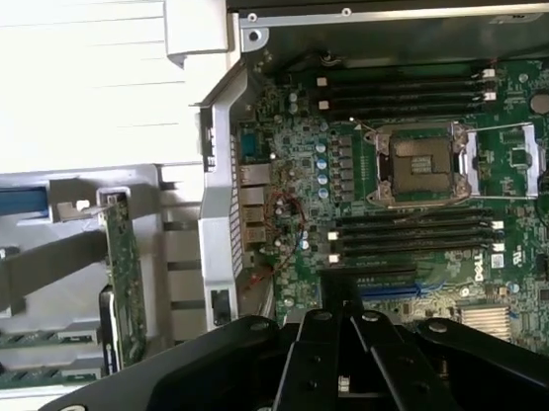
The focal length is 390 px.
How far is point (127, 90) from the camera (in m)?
0.376
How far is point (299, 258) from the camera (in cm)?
36.4
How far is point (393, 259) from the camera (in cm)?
36.3
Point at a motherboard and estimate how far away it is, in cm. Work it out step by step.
Position in the image: (393, 178)
Endpoints: (402, 67), (410, 323)
Apparent size = √((410 - 402)² + (323 - 67)²) = 256 px
True size ≈ 23.9 cm
Distance from the camera = focal length · true size / apparent size = 390 · 23.9 / 256 = 36.4 cm
